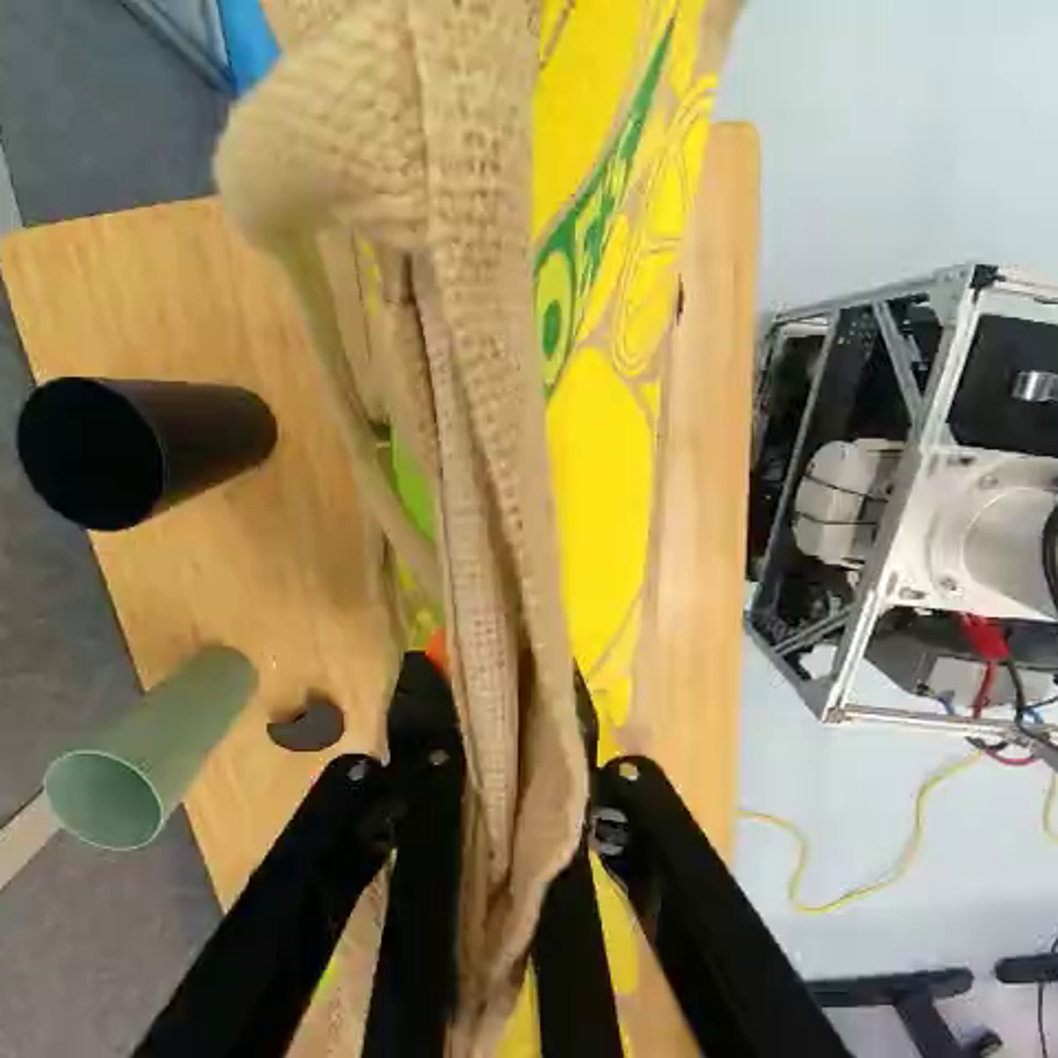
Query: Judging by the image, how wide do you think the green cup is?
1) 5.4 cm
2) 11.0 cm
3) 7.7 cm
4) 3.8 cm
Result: 3
